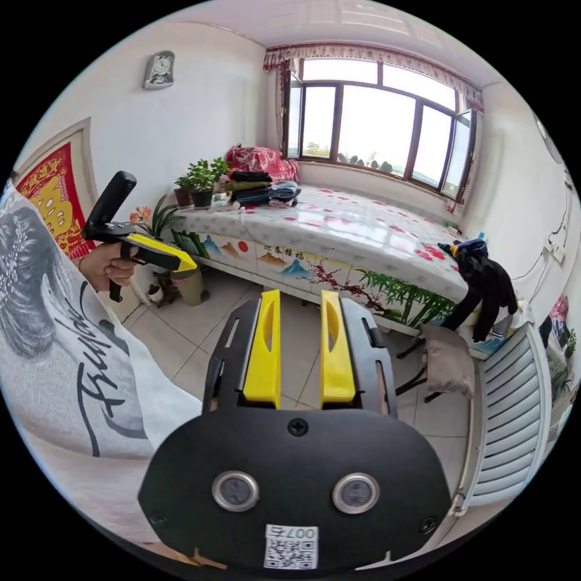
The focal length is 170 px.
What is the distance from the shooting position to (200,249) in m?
1.265

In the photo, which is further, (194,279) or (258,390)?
(194,279)

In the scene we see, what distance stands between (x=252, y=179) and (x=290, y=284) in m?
0.811

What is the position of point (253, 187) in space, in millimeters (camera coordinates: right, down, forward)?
(-271, -782, 1056)

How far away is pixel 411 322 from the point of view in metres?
0.851

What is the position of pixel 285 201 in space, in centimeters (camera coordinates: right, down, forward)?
(-4.0, -67.9, 110.3)

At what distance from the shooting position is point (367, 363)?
6.7 cm

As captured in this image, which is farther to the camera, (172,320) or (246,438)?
(172,320)

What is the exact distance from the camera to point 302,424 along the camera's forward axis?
4.6cm

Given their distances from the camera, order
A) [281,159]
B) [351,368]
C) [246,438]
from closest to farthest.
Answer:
[246,438] → [351,368] → [281,159]

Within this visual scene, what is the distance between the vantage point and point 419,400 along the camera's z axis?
83.0cm

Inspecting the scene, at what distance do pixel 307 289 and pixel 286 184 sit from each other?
2.610ft

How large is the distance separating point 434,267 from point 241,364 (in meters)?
0.956

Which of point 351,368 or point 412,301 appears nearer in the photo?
point 351,368

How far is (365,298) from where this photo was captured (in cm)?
89.9

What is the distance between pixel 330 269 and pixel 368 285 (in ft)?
0.733

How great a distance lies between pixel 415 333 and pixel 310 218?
961 millimetres

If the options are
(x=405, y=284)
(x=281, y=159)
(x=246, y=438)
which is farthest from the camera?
(x=281, y=159)

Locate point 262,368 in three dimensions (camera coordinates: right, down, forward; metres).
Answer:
(-0.013, 0.031, 0.068)

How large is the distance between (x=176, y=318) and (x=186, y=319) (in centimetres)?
10.9

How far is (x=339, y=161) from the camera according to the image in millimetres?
2019

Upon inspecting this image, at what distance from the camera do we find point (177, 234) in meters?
1.273

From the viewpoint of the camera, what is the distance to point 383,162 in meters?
1.785
